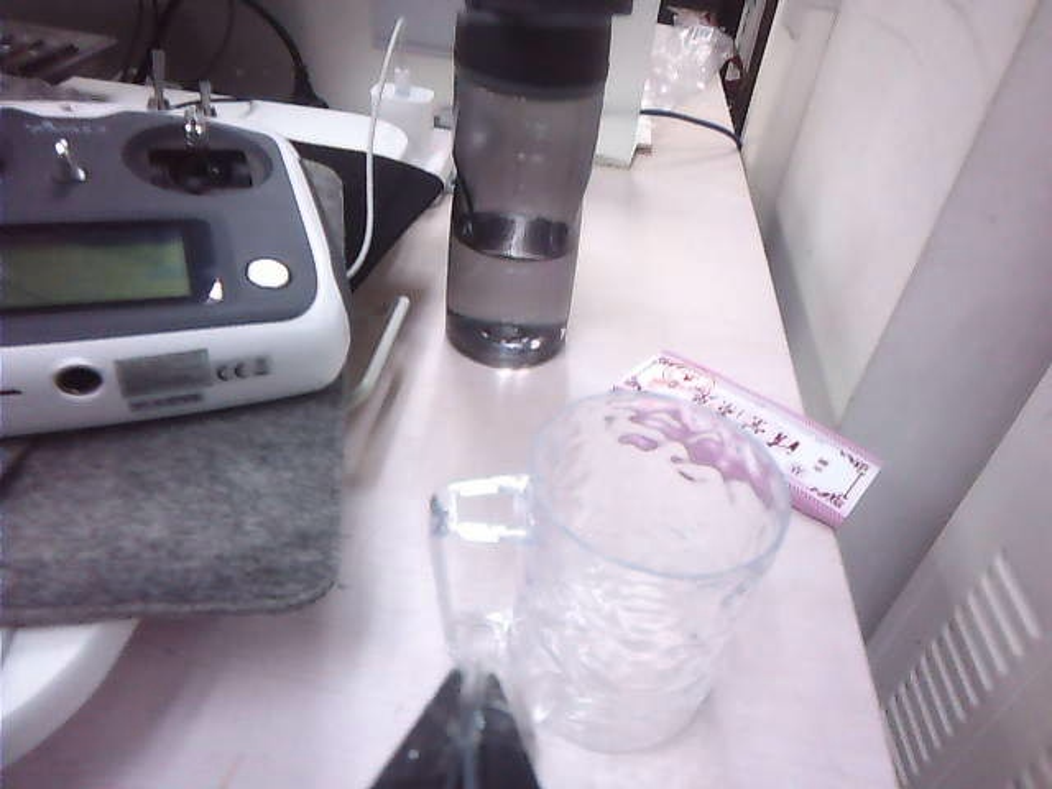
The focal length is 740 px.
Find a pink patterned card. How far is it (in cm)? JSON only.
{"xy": [814, 452], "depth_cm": 37.5}
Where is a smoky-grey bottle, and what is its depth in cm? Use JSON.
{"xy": [518, 198], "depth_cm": 35.6}
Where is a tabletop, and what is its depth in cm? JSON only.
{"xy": [658, 280], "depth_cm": 50.9}
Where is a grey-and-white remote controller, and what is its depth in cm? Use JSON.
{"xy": [148, 263], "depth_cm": 25.0}
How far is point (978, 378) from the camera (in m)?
0.404
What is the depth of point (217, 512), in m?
0.227
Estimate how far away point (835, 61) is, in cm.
57.5
